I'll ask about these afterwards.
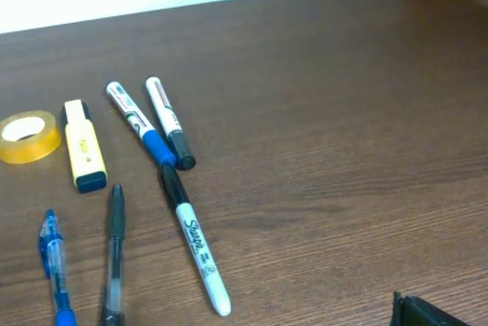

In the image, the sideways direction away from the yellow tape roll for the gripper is right.
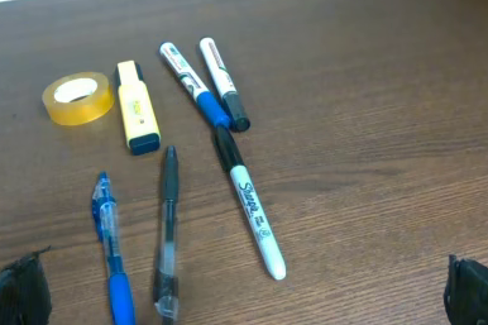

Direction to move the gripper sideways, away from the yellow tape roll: right.
